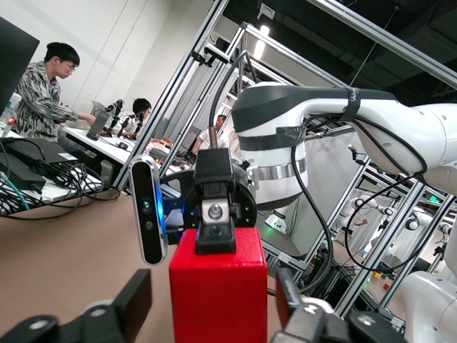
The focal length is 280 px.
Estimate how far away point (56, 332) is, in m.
0.10
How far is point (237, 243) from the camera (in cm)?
17.0
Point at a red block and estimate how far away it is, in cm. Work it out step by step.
Pixel: (218, 289)
Edges: (171, 285), (266, 285)
Apparent span = 266 − 171 = 95 px
True span ≈ 5.2 cm
Distance = focal length × true span ÷ apparent span = 280 × 5.2 ÷ 95 = 15.3 cm
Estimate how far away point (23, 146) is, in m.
0.97
